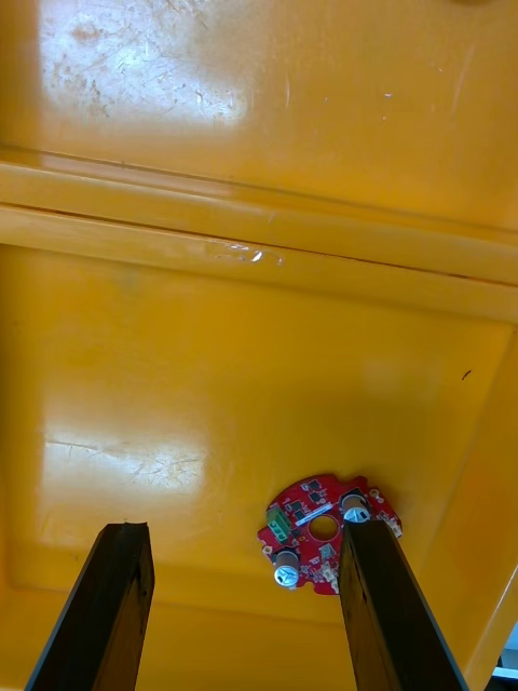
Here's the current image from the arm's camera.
the bin located at x=216, y=356 z-depth ... 9.9 in.
point x=422, y=143 depth (from camera) ... 8.3 in.
point x=19, y=586 camera distance ... 12.5 in.
point x=119, y=66 distance from lens ... 8.0 in.
farther of point x=64, y=536 and point x=284, y=80 ... Point x=64, y=536.
